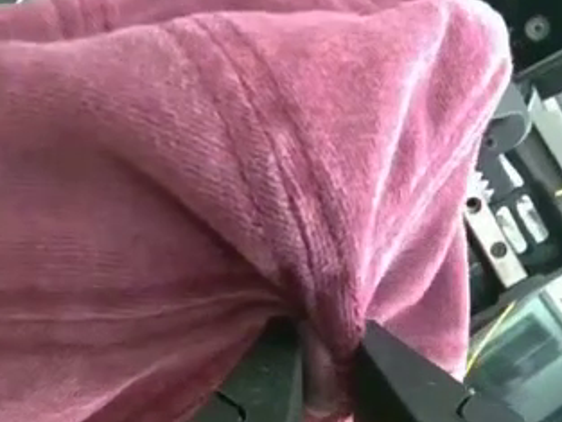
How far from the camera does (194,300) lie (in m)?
0.111

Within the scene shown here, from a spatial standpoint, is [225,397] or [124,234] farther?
[124,234]

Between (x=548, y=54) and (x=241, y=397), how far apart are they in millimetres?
210

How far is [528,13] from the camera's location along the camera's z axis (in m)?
0.232

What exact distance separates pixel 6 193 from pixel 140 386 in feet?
0.149

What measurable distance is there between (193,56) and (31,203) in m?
0.042

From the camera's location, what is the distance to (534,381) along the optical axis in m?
4.589

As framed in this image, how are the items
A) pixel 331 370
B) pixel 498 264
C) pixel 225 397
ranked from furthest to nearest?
1. pixel 498 264
2. pixel 331 370
3. pixel 225 397

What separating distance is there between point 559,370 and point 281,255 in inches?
201.05

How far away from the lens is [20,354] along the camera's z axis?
4.44 inches

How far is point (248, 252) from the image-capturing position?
0.344 ft

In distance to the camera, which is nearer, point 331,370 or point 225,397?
point 225,397

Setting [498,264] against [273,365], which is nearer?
[273,365]

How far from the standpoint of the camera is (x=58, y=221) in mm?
111

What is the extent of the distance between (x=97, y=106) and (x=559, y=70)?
7.84 inches

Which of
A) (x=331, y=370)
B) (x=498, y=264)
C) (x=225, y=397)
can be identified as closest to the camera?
(x=225, y=397)

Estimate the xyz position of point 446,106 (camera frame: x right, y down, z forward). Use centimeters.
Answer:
(3.4, -2.1, 12.1)

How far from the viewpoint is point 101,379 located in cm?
11.1

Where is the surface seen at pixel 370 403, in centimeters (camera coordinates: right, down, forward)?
(1.3, 2.8, 8.3)

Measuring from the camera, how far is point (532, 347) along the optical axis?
4619 mm

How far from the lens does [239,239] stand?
4.09 inches

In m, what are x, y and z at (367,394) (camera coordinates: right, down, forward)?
(0.013, 0.027, 0.085)
